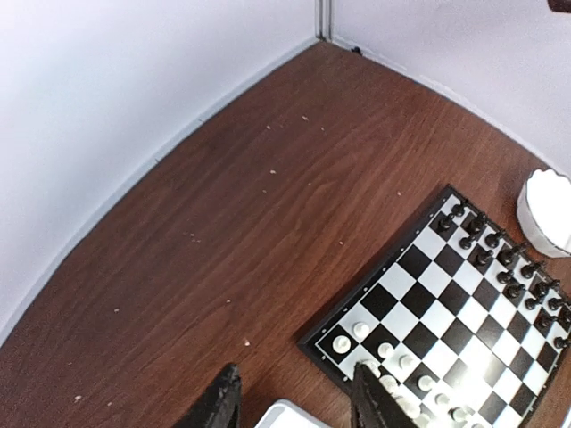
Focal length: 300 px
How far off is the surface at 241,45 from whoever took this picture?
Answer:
46.0 cm.
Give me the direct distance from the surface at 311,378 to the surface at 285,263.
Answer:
13.5 cm.
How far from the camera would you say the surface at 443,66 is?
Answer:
47.8 cm.
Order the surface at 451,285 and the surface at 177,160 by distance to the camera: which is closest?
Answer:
The surface at 451,285.
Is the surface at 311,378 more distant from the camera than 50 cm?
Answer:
No.
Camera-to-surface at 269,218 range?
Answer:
37.5 cm.
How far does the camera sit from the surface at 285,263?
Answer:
34.8 cm.
